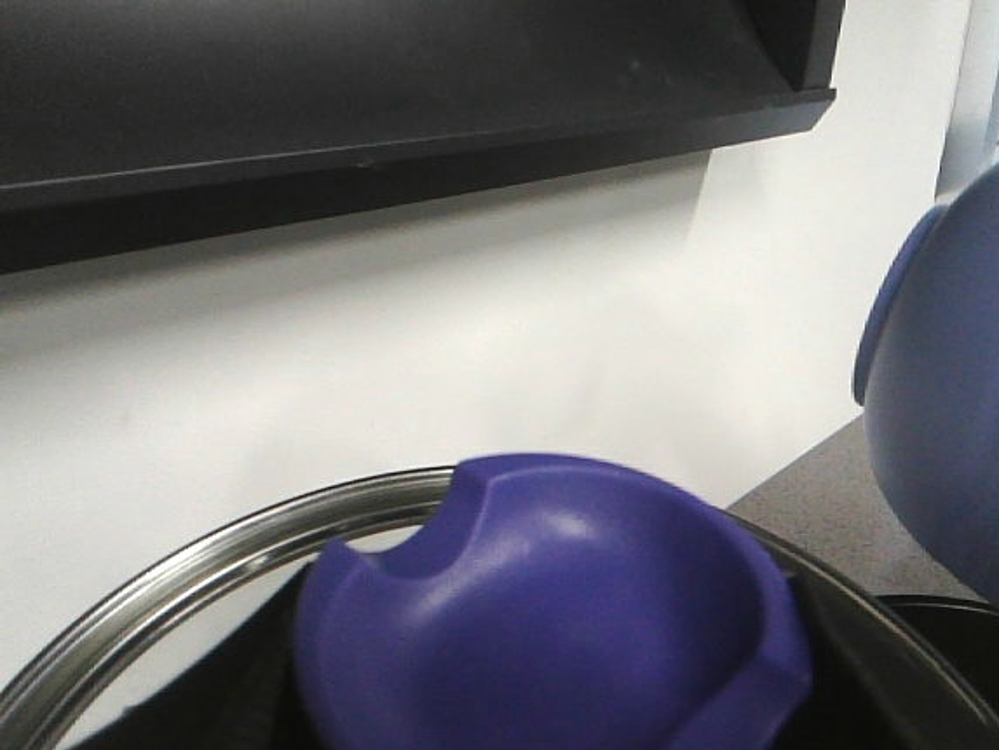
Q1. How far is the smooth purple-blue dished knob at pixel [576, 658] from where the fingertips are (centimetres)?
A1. That's about 2.0 centimetres.

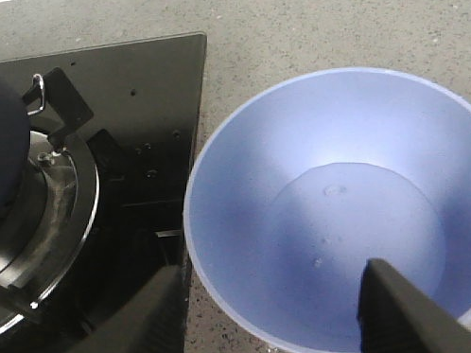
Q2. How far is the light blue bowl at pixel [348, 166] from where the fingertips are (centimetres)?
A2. That's about 17.8 centimetres.

